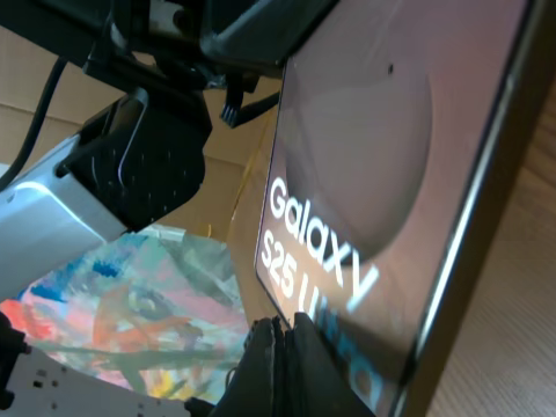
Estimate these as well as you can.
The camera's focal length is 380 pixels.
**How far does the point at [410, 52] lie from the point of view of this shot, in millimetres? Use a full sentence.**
In this image, the depth of the point at [410, 52] is roughly 63 millimetres.

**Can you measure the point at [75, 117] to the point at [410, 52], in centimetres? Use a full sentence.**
Going straight from the point at [75, 117] to the point at [410, 52] covers 81.7 centimetres.

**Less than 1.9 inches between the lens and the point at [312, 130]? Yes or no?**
no

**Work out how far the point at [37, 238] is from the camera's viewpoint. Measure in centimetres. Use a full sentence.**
The z-distance from the camera to the point at [37, 238] is 20.6 centimetres.

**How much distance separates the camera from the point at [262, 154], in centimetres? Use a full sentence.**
Looking through the camera, the point at [262, 154] is about 83.9 centimetres away.

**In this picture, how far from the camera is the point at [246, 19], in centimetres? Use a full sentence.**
The point at [246, 19] appears at a camera distance of 9.2 centimetres.

